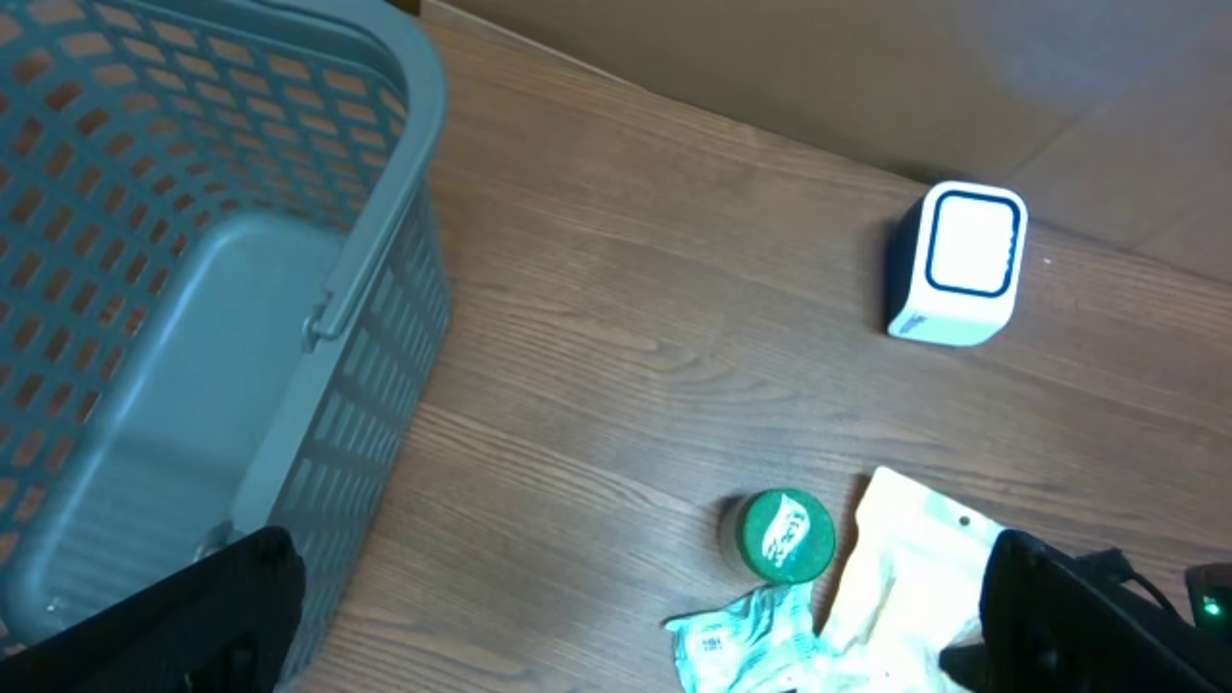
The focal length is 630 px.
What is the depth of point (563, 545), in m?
0.505
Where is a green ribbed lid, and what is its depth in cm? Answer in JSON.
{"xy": [784, 528], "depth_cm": 43.5}
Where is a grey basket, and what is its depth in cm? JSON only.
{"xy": [224, 305], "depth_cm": 53.1}
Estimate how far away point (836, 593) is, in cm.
49.6
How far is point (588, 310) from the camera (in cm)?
56.7
